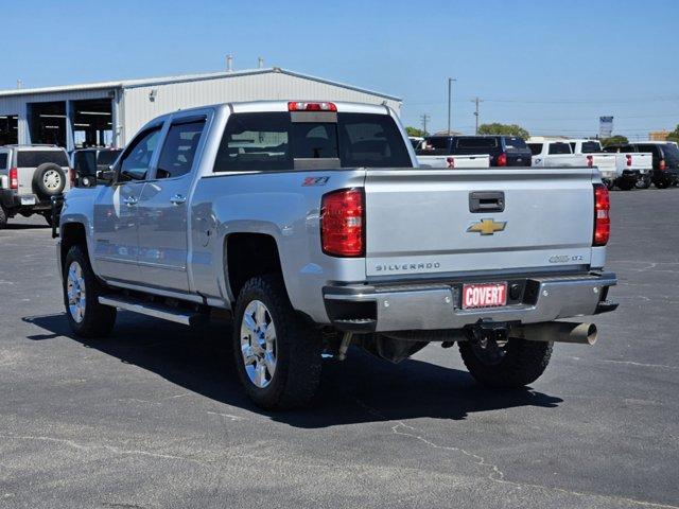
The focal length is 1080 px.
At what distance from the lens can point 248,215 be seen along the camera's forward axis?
6980 millimetres

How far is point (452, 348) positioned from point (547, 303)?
9.12ft

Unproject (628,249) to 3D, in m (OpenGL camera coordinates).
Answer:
(5.08, 0.08, -18.89)

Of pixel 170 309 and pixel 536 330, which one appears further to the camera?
pixel 170 309

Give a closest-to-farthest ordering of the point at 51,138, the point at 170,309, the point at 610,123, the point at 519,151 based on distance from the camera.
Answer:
1. the point at 170,309
2. the point at 519,151
3. the point at 51,138
4. the point at 610,123

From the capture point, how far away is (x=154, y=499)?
5.08m

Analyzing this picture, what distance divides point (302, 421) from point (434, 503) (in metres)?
1.80

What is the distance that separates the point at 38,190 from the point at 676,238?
14070mm

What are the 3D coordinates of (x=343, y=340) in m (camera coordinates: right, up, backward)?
(0.02, -0.53, -6.65)

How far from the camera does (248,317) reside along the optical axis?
7.10m

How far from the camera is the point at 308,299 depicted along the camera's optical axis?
6.43m

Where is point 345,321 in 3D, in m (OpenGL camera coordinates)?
(0.03, -0.39, -6.18)

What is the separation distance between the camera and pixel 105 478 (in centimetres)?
543

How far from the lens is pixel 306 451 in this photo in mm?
5969

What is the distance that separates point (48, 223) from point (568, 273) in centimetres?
2263

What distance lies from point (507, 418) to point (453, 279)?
1.01 meters

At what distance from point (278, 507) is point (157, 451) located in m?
1.22

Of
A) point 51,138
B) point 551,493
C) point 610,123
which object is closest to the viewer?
point 551,493

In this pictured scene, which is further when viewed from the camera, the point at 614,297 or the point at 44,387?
the point at 614,297

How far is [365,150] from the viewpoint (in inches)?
346

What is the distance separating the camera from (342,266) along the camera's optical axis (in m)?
6.17

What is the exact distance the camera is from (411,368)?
8500 millimetres

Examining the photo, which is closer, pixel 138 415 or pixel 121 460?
pixel 121 460
